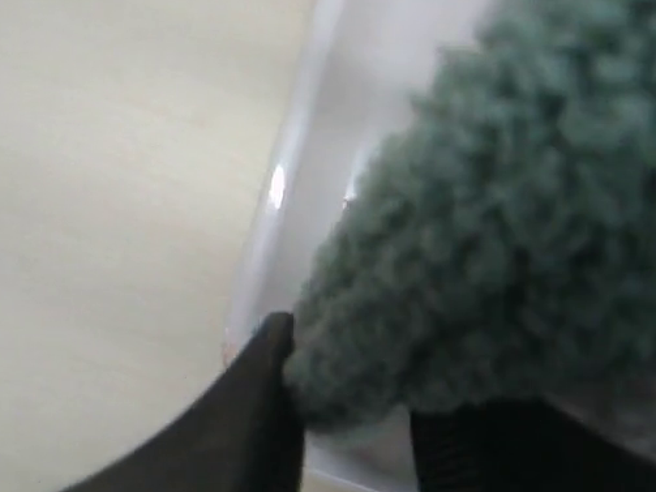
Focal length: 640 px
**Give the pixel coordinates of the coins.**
can't see any coins

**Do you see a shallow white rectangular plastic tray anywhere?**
yes

